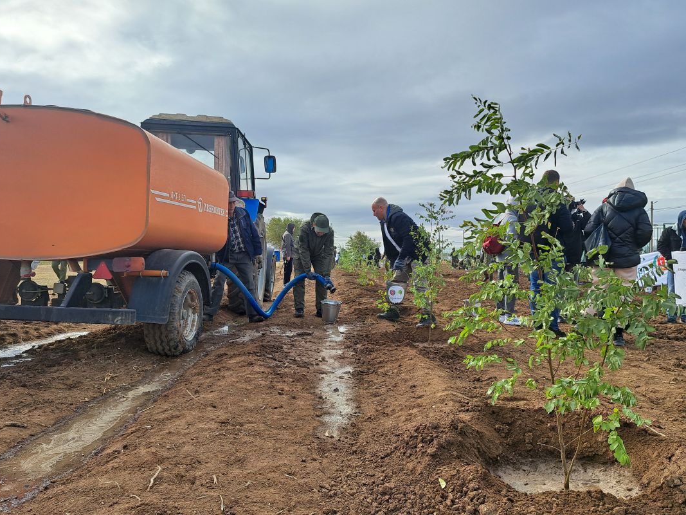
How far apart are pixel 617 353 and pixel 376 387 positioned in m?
2.37

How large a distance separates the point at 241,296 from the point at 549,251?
21.8 feet

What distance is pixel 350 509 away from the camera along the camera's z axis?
6.98 ft

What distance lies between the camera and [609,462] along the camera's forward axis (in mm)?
2667

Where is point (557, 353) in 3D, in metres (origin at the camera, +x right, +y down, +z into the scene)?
(0.99, 0.44, 2.09)

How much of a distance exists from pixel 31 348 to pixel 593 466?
582cm

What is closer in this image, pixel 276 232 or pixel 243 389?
pixel 243 389

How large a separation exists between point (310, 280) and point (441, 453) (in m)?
14.9

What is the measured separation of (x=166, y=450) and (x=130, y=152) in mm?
2988

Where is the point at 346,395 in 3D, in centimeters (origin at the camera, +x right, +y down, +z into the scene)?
(3, 117, 389)

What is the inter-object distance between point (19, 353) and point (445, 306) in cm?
679

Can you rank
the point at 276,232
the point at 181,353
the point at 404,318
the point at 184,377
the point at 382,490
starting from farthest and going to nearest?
the point at 276,232, the point at 404,318, the point at 181,353, the point at 184,377, the point at 382,490

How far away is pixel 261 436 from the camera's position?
2.85 m

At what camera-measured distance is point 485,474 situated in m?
2.29

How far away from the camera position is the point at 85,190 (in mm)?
4559

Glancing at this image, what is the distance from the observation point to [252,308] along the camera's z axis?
7476 millimetres

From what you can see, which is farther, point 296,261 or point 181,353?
point 296,261

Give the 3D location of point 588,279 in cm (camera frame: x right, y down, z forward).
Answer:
(115, 10, 212)

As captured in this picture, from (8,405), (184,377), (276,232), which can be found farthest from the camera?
(276,232)

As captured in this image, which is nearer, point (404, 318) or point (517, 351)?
point (517, 351)

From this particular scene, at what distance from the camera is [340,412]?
3.46 meters

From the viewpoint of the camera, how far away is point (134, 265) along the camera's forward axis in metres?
4.57

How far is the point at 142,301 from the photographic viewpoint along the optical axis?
181 inches
